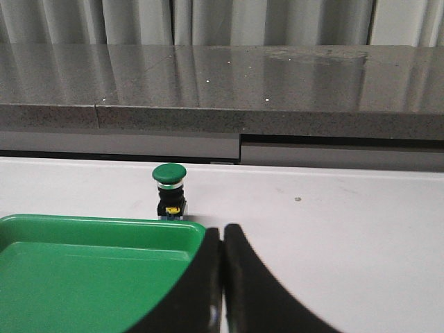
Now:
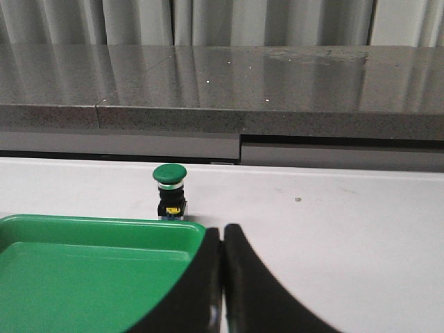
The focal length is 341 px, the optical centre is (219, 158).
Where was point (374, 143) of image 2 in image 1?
[375, 143]
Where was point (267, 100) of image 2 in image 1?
[267, 99]
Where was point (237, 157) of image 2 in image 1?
[237, 156]
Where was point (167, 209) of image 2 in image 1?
[167, 208]
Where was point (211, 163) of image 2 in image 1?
[211, 163]
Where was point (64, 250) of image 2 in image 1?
[64, 250]
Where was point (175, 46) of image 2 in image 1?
[174, 45]
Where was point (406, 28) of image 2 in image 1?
[406, 28]
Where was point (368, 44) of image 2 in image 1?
[367, 44]
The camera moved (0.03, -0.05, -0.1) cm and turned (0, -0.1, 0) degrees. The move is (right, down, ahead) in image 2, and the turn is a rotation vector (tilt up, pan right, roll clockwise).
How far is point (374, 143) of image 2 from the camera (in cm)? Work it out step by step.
Match in image 1: (375, 143)
Lens distortion: small
Corrected for the turn = (375, 143) rotated by (0, 0.1, 0) degrees = (376, 143)
Shift in x = 376 - 374 = 2 px, too small to triangulate
Estimated depth: about 53.8 cm
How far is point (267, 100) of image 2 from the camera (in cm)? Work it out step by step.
Match in image 1: (267, 99)
Lens distortion: small
Corrected for the turn = (267, 99) rotated by (0, 0.1, 0) degrees = (268, 99)
Shift in x = 268 - 267 = 1 px, too small to triangulate
Estimated depth: about 54.9 cm
